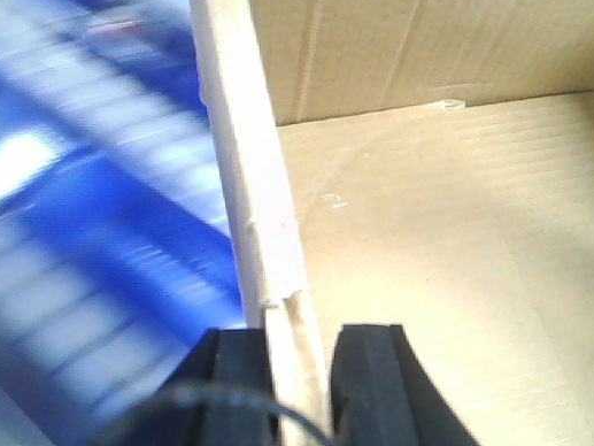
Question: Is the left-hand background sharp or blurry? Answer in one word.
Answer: Blurry

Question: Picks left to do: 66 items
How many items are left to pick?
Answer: 66 items

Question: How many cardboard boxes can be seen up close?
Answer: There is one cardboard box up close.

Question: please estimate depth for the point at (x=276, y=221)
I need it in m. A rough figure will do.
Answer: ~0.12 meters

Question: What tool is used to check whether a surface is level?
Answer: A spirit level

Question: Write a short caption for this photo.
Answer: Gripper at the edge of a cardboard box

